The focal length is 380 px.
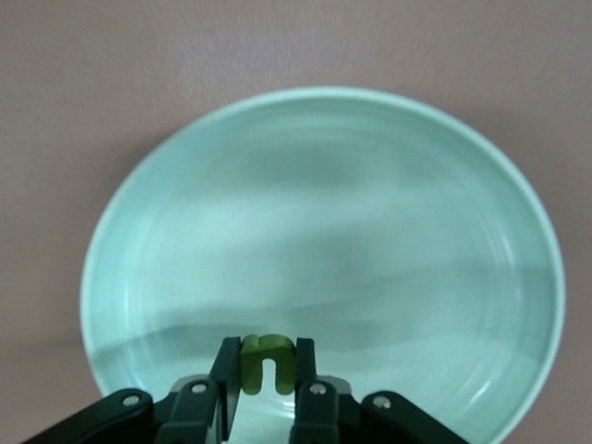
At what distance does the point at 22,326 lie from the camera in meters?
0.184

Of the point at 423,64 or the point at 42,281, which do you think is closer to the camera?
the point at 423,64

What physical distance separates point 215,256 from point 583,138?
16.5 cm

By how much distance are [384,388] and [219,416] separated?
9.7 centimetres

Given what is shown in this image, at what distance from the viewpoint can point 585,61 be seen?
0.149 meters

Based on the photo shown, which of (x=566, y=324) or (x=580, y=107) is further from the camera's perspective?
(x=566, y=324)

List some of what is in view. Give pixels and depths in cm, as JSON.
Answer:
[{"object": "green plate", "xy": [350, 223], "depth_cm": 16.4}]

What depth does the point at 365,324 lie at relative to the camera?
0.177 metres

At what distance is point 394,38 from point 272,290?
118mm

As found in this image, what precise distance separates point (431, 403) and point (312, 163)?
0.131 meters

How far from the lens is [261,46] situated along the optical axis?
0.148 meters

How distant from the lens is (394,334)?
0.582 feet

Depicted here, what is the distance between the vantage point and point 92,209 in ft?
0.547

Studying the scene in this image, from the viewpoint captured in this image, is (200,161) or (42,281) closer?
(200,161)

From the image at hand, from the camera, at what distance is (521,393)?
0.539ft

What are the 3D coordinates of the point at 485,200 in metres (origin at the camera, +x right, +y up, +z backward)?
(0.075, 0.009, -0.149)

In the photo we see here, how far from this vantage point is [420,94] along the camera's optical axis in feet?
0.501

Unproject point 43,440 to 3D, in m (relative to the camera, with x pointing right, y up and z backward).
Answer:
(-0.065, -0.056, -0.095)
